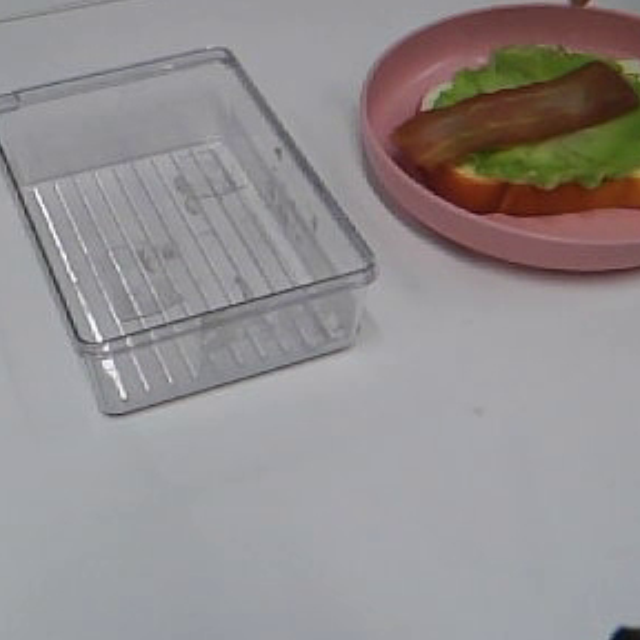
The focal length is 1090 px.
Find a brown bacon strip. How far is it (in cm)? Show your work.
Pixel: (587, 94)
Endpoints: (398, 149), (627, 84)
Size in pixels = √((627 − 398)² + (149 − 84)²) = 238 px
True size ≈ 12.5 cm
Depth = focal length × true size / size in pixels = 1090 × 12.5 / 238 = 57.2 cm
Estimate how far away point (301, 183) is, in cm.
51.8
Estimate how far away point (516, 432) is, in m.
0.467
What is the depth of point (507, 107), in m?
0.559
